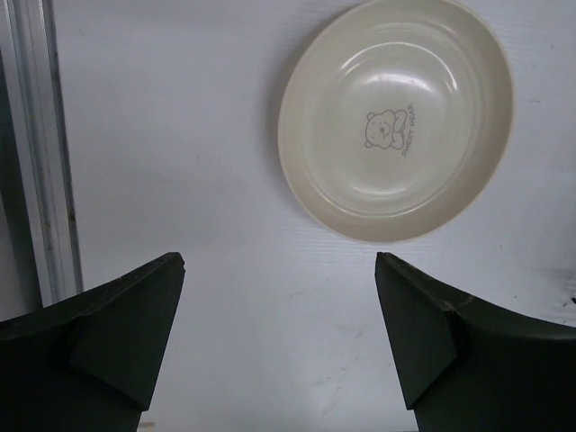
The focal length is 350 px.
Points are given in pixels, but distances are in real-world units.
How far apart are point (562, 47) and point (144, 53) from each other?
13.36 inches

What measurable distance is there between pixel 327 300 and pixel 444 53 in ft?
0.816

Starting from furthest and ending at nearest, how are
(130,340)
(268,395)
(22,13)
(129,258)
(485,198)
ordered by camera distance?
(268,395) > (485,198) > (129,258) > (22,13) > (130,340)

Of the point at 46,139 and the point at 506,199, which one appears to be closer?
the point at 46,139

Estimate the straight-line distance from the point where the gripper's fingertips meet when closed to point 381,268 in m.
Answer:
0.043

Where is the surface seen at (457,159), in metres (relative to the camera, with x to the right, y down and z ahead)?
(0.153, -0.056, 0.321)

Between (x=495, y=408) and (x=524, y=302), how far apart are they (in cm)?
41.4

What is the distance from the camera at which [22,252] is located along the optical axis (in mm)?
353

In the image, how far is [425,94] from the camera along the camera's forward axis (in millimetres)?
294

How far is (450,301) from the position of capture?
0.294 feet

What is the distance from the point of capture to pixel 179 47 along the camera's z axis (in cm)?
25.9

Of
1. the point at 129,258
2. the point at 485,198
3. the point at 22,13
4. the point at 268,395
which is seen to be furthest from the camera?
the point at 268,395

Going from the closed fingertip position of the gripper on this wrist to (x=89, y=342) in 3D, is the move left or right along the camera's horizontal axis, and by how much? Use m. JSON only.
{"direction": "left", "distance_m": 0.041}

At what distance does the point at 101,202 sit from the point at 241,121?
139mm

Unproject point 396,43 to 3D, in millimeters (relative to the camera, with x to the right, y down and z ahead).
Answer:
(83, -140, 275)

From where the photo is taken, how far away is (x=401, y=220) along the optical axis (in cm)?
32.5

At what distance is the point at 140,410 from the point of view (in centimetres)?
10.9

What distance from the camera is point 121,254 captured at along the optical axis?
1.045ft

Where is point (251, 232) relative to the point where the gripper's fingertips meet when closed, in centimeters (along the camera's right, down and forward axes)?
(-3.0, -0.6, 17.6)

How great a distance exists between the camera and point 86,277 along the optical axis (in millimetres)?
324

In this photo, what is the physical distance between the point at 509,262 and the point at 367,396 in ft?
0.751

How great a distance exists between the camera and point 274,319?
14.46 inches

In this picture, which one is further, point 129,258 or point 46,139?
point 129,258

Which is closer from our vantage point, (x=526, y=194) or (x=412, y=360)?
(x=412, y=360)

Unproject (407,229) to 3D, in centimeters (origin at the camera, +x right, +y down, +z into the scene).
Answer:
(10.7, 0.8, 32.2)

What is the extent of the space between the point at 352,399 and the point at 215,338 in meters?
0.191

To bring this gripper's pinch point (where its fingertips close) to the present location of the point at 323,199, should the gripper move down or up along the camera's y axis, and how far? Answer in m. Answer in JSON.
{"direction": "up", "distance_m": 0.036}
